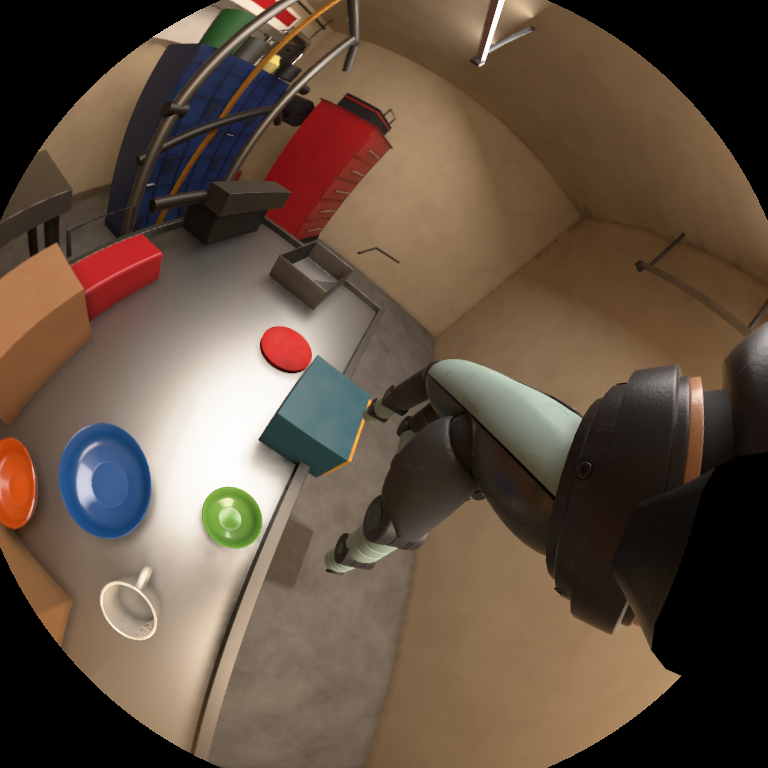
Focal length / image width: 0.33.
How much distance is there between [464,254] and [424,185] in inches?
42.67

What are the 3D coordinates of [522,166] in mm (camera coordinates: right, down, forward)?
(1756, -2758, 1985)

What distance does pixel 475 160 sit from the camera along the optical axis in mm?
2111

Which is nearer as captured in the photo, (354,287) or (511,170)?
(354,287)

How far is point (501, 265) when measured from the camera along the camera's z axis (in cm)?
293.4

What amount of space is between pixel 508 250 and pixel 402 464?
12.019ft

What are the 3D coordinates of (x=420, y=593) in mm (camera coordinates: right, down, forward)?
(230, 1319, 1187)

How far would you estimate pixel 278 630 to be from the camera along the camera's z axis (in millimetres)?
705

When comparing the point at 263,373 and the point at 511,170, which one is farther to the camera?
the point at 511,170

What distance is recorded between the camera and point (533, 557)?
0.869m

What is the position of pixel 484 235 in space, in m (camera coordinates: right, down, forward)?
(1.327, -1.960, 2.738)

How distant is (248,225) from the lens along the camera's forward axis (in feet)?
2.426

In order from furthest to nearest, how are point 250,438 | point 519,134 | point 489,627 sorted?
point 519,134 → point 489,627 → point 250,438

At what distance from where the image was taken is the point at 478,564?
3.533 feet

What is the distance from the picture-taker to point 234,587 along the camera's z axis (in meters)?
0.268

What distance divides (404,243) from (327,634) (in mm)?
3946

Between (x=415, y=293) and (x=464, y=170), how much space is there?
1922 mm

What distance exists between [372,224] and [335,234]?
1.837ft

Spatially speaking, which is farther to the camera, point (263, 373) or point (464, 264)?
point (464, 264)

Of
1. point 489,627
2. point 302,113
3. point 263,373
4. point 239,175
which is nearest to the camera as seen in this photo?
point 263,373

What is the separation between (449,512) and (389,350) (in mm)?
2655

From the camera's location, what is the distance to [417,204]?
2.665 m

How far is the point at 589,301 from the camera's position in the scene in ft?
4.944
